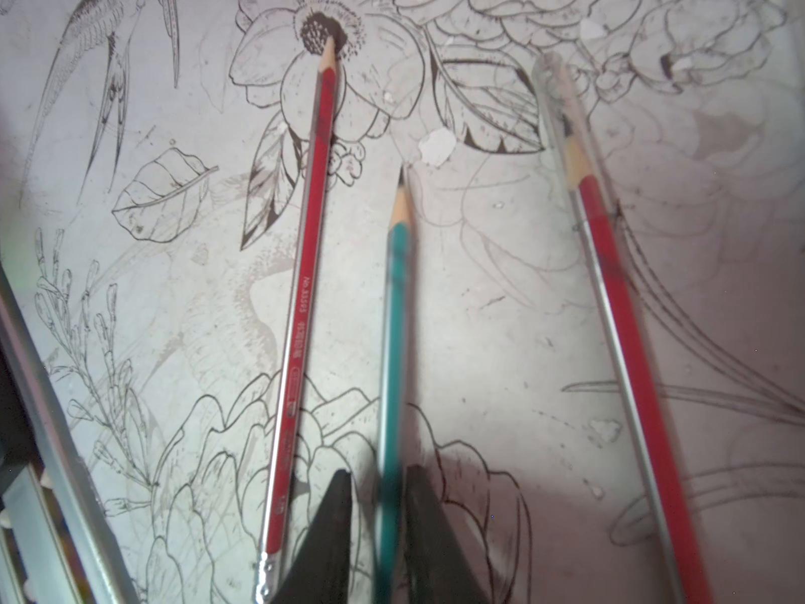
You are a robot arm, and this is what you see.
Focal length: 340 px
Input: how much do we shift the wrist sideways to center the fingers on the red pencil at <310, 223>
Use cm. Roughly is fine. Answer in a sentence.
Output: Compared with the fingertips, the red pencil at <310, 223> sits off to the side by 2 cm to the left.
Input: What left-right and up-down translation of the end effector aligns it with the teal pencil at <401, 227>, leaving depth alone? Use cm. Roughly is fine. Answer in a sentence.
Output: Aligning the claw with the teal pencil at <401, 227> in the gripper frame takes 1 cm to the right and 6 cm up.
Input: Moving forward 11 cm along where it's aimed, does the hand stay short of the red pencil at <310, 223>?
Output: no
Input: What up/down adjustment of the end effector, in its own frame, centers it on the red pencil at <310, 223>? Use cm. Roughly is fine. Answer in a sentence.
Output: The up/down offset of the red pencil at <310, 223> from the tool axis, in the tool frame, is 6 cm up.
